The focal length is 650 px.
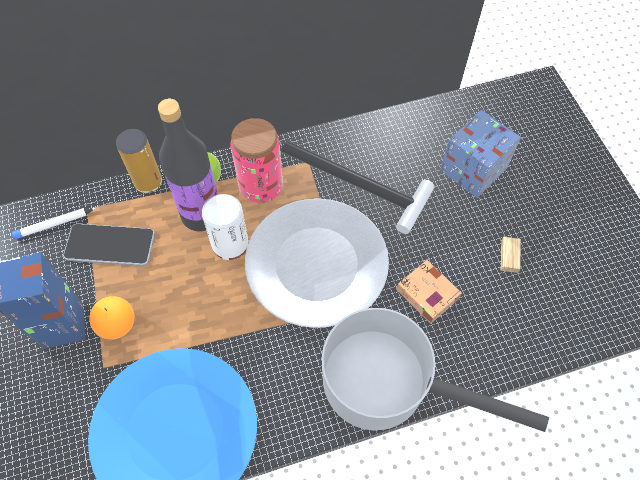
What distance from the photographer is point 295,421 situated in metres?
1.019

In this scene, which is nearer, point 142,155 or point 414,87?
point 142,155

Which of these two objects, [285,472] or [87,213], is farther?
[285,472]

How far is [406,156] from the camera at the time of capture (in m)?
1.260

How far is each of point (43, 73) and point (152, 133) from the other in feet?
1.061

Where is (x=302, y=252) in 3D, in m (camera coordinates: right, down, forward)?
(-0.031, 0.022, 1.153)

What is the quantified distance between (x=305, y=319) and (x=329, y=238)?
16.5 cm

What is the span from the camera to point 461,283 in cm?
113.3

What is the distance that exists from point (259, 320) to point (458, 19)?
986mm

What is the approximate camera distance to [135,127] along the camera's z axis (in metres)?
1.606

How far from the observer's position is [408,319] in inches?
39.35

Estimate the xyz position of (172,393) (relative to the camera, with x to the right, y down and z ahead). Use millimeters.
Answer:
(-236, 245, 1036)

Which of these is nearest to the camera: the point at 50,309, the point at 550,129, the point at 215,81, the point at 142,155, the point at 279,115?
the point at 50,309

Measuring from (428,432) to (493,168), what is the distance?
1.001 m

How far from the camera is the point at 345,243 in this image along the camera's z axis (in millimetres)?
1162

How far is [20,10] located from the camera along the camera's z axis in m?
1.234

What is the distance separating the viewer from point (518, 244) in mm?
1151
